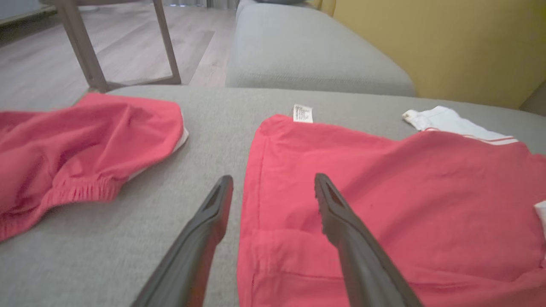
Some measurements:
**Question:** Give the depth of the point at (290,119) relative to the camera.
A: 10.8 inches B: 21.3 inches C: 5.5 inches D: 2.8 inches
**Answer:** A

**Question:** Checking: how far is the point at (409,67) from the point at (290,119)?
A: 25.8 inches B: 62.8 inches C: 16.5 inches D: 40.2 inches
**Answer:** A

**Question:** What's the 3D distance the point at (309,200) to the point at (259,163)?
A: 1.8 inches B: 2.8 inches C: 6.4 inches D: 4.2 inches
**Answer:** B

